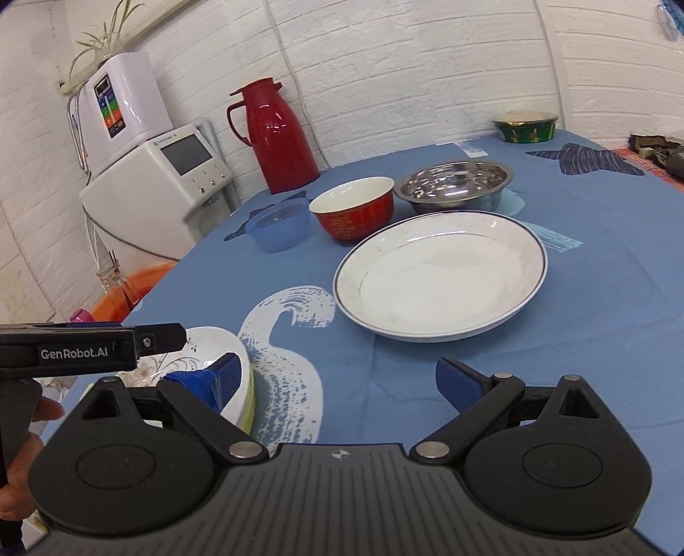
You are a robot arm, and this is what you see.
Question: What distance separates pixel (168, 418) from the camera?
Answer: 2.9 inches

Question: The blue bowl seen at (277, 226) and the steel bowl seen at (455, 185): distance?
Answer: 9.3 inches

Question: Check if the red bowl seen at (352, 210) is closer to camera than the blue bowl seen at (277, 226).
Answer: yep

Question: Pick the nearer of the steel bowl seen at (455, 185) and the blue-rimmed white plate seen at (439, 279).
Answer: the blue-rimmed white plate

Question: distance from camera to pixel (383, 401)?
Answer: 7.5 inches

